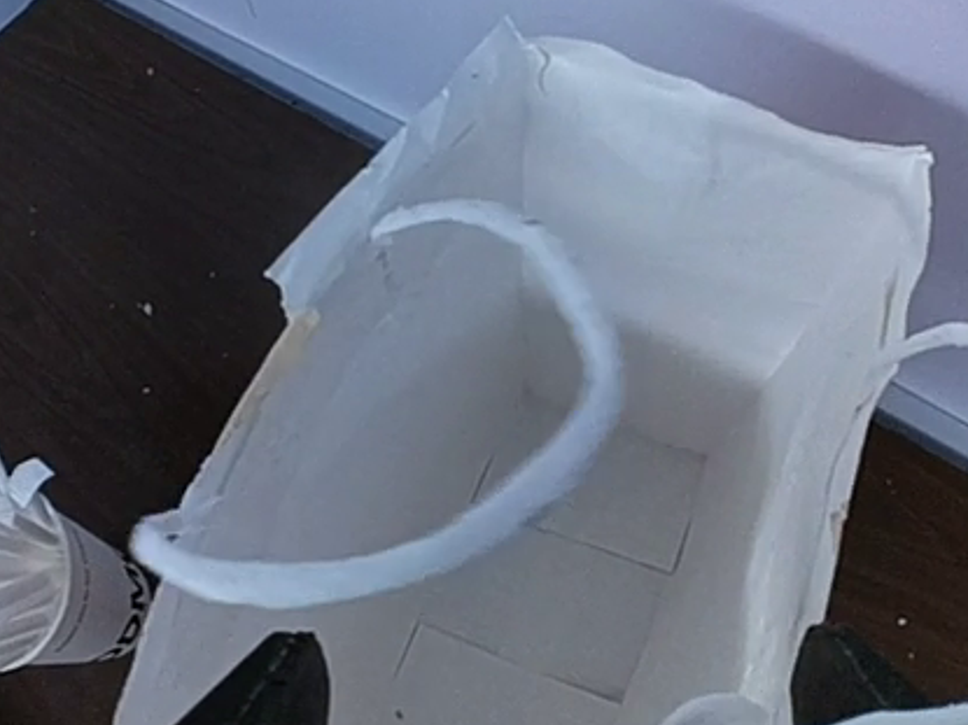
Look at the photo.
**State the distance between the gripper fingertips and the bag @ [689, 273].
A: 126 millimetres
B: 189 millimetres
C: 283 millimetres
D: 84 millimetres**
B: 189 millimetres

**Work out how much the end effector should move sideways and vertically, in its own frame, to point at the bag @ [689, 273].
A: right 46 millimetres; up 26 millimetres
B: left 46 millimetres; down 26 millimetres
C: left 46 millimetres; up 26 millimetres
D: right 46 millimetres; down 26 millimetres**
D: right 46 millimetres; down 26 millimetres

